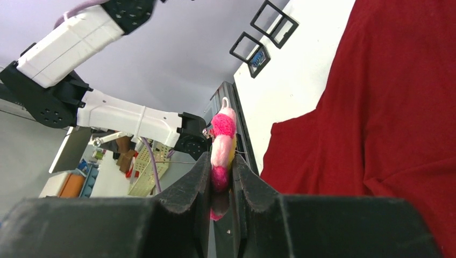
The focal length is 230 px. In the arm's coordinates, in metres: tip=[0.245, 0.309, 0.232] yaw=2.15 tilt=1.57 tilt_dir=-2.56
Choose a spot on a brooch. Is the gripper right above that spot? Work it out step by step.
Brooch: at (221, 145)
Where the gripper would land: (390, 220)
Error right in the image ≈ 0.025 m, after correcting for the viewing angle (in raw pixels, the point is left of the landing spot)
Error up in the image ≈ -0.011 m, after correcting for the viewing angle (in raw pixels, the point is above the landing spot)
Image right, in the arm's axes = (cos(yaw), sin(yaw)) = (cos(2.15), sin(2.15)) = (-0.547, 0.837)
Image up, in the arm's axes = (-sin(yaw), cos(yaw)) = (-0.837, -0.547)
Move = error right * image right + error up * image up = 0.025 * (-0.547, 0.837) + (-0.011) * (-0.837, -0.547) = (-0.004, 0.027) m
Goal = tip + move = (0.245, 0.309) + (-0.004, 0.027) = (0.241, 0.336) m
Distance to move = sqrt((-0.004)^2 + 0.027^2) = 0.027 m
Lined up (within 0.02 m)? 0.027 >= 0.02, so no
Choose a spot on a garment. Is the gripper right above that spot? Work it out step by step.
Garment: at (387, 107)
Where the gripper would land: (390, 220)
Error right in the image ≈ 0.055 m
Error up in the image ≈ 0.126 m
Image right, in the arm's axes = (cos(yaw), sin(yaw)) = (cos(2.15), sin(2.15)) = (-0.547, 0.837)
Image up, in the arm's axes = (-sin(yaw), cos(yaw)) = (-0.837, -0.547)
Move = error right * image right + error up * image up = 0.055 * (-0.547, 0.837) + 0.126 * (-0.837, -0.547) = (-0.136, -0.023) m
Goal = tip + move = (0.245, 0.309) + (-0.136, -0.023) = (0.109, 0.286) m
Distance to move = sqrt((-0.136)^2 + (-0.023)^2) = 0.138 m
Lined up (within 0.02 m)? 0.138 >= 0.02, so no
